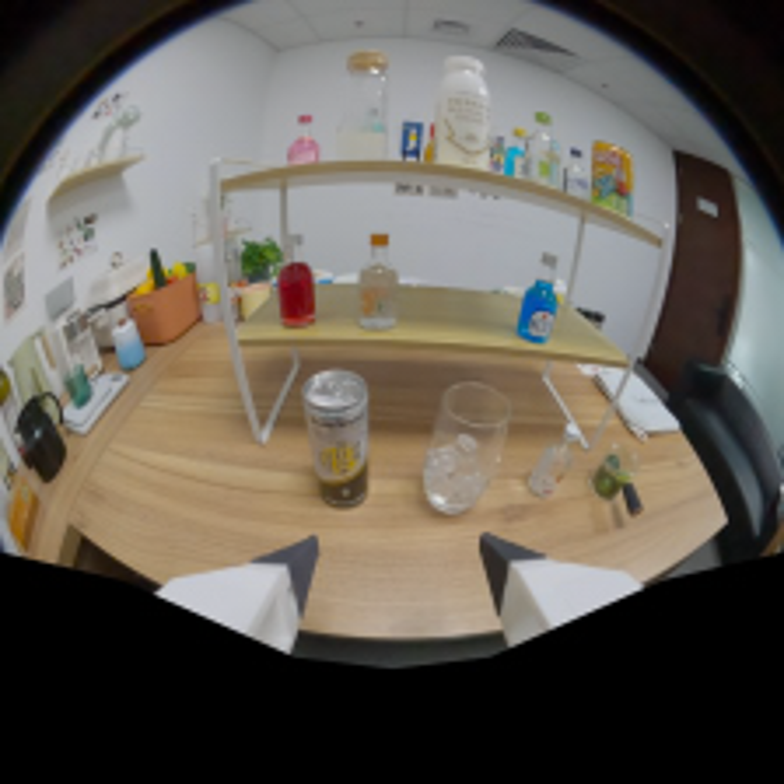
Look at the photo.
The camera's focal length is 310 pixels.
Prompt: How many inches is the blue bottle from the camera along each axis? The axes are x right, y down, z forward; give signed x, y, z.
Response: (6.1, -3.5, 11.3)

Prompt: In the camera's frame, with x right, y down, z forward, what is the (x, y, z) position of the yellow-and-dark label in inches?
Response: (-1.8, 1.5, 9.8)

